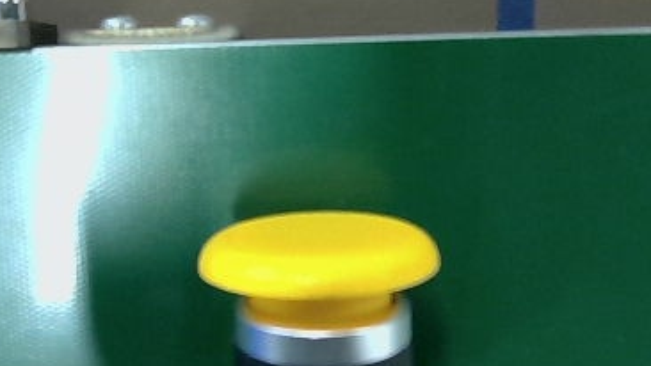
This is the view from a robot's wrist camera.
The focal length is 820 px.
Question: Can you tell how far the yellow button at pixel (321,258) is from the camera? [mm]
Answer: 133 mm.

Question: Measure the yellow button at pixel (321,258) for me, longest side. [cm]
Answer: 4.0 cm end to end.

